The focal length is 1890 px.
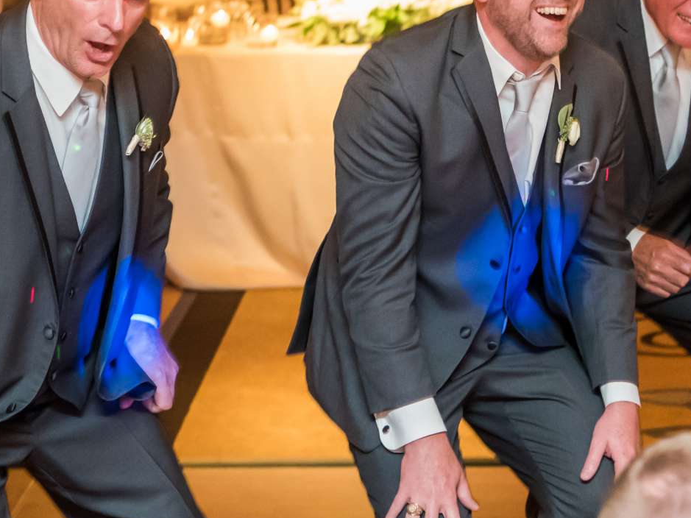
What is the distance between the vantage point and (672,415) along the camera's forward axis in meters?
4.52

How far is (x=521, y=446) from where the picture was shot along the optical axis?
2.95 m

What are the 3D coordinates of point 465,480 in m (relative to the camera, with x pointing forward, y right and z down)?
(2.90, 0.18, 0.34)

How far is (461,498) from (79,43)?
0.86 metres

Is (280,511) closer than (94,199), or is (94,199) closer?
(94,199)

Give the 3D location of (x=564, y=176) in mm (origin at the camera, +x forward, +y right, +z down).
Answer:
(2923, 338, -128)

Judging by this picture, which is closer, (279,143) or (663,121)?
(663,121)

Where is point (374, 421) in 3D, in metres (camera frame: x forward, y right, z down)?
(2.87, 0.04, 0.24)

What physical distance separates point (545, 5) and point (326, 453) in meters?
1.85

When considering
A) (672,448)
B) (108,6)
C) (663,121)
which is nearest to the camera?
(672,448)

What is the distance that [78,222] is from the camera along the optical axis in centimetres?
266

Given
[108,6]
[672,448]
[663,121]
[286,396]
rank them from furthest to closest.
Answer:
[286,396] → [663,121] → [108,6] → [672,448]

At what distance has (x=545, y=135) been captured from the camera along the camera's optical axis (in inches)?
115

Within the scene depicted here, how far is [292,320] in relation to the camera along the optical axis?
5.31 m

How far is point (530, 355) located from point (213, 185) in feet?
8.97

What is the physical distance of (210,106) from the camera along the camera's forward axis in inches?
217

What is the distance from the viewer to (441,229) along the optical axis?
2.92m

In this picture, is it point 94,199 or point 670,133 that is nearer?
point 94,199

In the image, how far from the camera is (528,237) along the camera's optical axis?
2952 mm

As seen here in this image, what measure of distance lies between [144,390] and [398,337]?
15.1 inches

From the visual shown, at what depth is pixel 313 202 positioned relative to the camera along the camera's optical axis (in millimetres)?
5552

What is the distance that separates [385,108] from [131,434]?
2.01 ft

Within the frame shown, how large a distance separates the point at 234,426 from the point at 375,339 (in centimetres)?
178
